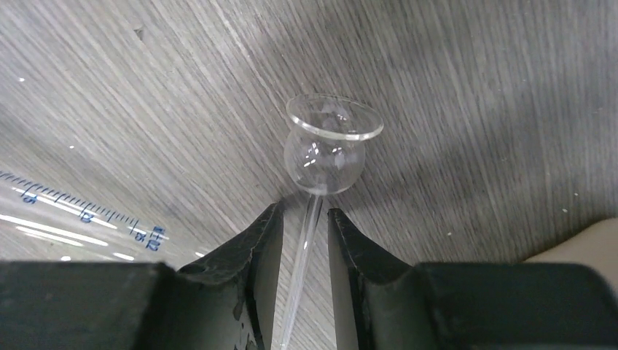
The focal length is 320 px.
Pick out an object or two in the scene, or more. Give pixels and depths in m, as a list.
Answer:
- grey wood-grain table (474, 87): 0.125 m
- thistle tube (324, 146): 0.134 m
- scaled tube (80, 211): 0.141 m

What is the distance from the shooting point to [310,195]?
149 mm

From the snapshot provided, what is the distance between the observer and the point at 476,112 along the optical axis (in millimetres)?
130

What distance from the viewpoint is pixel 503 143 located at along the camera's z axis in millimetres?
138

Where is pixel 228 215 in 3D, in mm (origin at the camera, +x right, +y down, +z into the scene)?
(-40, 19, 154)

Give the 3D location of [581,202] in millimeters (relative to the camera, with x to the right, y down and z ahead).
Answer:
(135, 13, 156)

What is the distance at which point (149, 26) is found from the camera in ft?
0.363

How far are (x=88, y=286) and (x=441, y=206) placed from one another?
5.92 inches

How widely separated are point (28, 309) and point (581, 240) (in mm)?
204

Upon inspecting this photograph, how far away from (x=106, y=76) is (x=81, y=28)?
0.056ft

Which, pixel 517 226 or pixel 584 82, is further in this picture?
pixel 517 226

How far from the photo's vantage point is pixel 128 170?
0.460 ft

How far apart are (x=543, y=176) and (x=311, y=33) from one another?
4.95 inches

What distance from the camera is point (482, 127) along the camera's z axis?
0.134 m

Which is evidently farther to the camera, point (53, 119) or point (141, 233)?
point (141, 233)

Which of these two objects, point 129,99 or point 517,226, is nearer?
point 129,99

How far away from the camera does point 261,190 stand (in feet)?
0.484

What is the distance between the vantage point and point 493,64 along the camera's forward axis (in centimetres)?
12.0
